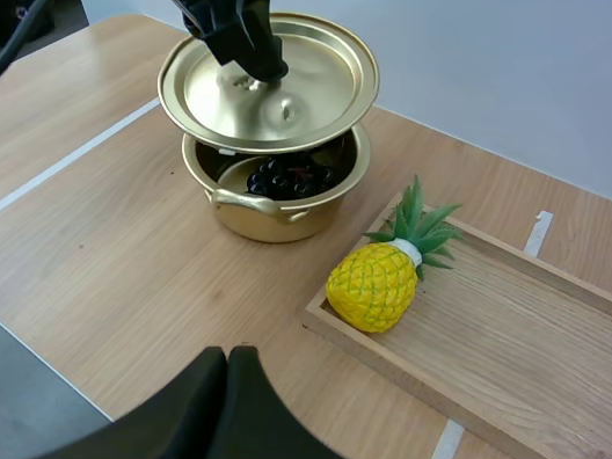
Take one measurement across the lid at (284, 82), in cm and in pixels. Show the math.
Actual size ≈ 16.6 cm
Endpoints: (169, 115), (373, 58)
Size in the image = √((373 − 169)² + (115 − 58)²) = 212 px
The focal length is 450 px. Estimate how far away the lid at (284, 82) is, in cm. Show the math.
Distance from the camera = focal length × actual size ÷ size in the image = 450 × 16.6 ÷ 212 = 35.2 cm
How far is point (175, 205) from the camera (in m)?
0.442
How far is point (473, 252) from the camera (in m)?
0.402
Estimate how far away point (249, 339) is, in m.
0.354
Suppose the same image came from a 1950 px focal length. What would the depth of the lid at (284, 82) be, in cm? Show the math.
Distance from the camera = focal length × actual size ÷ size in the image = 1950 × 16.6 ÷ 212 = 152.7 cm
